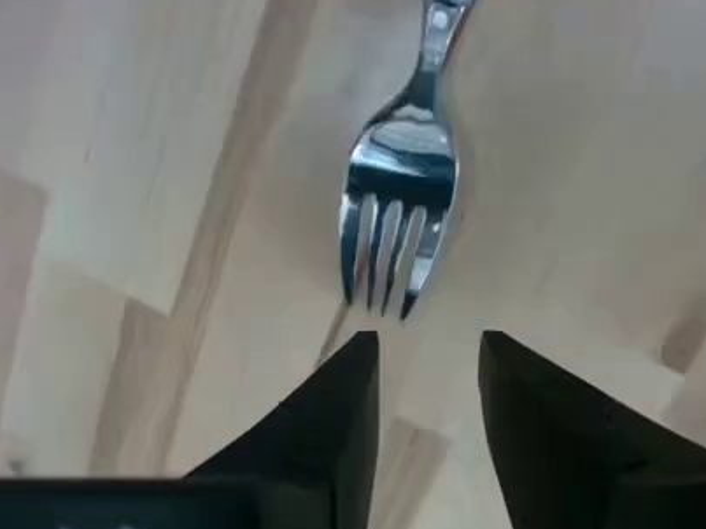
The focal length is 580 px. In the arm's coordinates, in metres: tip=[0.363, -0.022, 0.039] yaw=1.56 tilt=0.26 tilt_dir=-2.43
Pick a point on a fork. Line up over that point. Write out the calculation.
Fork: at (403, 165)
Spot straight below the gripper: (457, 310)
Gap right in the picture ~ -0.013 m
Gap up in the picture ~ 0.038 m
Picture right, in the arm's axes = (cos(yaw), sin(yaw)) = (cos(1.56), sin(1.56)) = (0.011, 1.000)
Picture up, in the arm's axes = (-sin(yaw), cos(yaw)) = (-1.000, 0.011)
Move = gap right * picture right + gap up * picture up = -0.013 * (0.011, 1.000) + 0.038 * (-1.000, 0.011) = (-0.038, -0.013) m
Goal = tip + move = (0.363, -0.022) + (-0.038, -0.013) = (0.325, -0.035) m
Distance to move = sqrt((-0.038)**2 + (-0.013)**2) = 0.040 m
Lined up already (within 0.02 m)? 0.040 >= 0.02, so no
